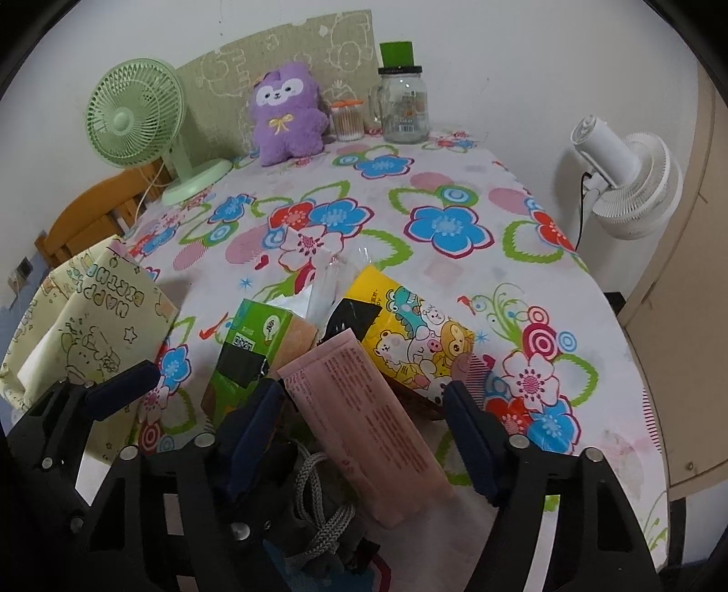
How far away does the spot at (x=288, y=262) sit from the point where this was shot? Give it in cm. The z-distance from the camera to the spot at (x=288, y=262) is 23.9cm.
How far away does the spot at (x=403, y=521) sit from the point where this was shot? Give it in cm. The z-distance from the camera to the spot at (x=403, y=521) is 10.6cm.
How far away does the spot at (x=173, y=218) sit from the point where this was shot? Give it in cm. The z-distance from the camera to the spot at (x=173, y=218) is 38.1cm.
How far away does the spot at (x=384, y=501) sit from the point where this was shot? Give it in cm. The z-distance from the camera to the spot at (x=384, y=501) is 10.2cm.
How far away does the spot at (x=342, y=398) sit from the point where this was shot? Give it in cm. The z-distance from the camera to the spot at (x=342, y=398) is 11.2cm.
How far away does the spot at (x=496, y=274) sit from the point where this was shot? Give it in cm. The z-distance from the camera to the spot at (x=496, y=274) is 19.6cm.
